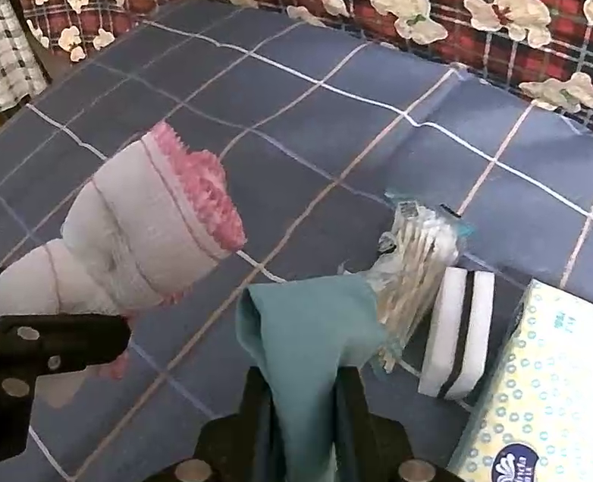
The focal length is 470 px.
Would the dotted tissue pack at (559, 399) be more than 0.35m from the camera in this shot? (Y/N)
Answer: N
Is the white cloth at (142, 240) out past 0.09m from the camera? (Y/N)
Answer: Y
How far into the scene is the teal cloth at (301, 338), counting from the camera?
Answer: around 0.114m
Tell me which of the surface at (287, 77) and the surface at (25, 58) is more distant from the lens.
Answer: the surface at (25, 58)
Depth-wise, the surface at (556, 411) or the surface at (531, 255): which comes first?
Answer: the surface at (556, 411)
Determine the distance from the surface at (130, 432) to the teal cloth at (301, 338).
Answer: around 0.191m
